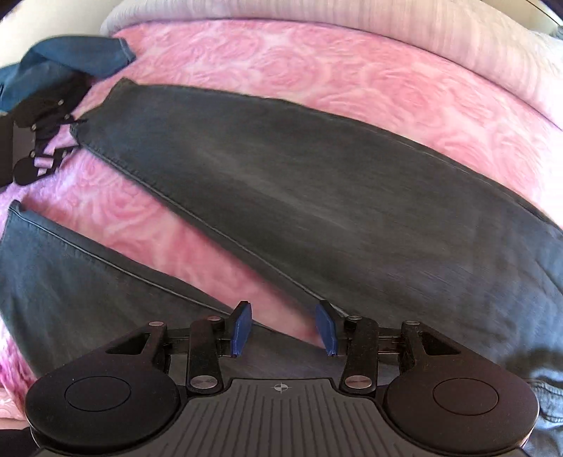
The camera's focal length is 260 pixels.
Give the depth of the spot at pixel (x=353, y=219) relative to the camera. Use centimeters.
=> Around 18.7 cm.
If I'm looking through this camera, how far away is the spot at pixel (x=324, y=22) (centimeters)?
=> It's roughly 30.4 cm from the lens.
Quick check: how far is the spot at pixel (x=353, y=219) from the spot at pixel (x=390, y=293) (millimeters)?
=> Roughly 60 mm.
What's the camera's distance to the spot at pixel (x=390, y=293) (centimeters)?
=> I'd say 16.8 cm.
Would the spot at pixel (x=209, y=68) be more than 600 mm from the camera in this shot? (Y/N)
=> N
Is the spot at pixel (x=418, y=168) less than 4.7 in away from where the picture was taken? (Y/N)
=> N
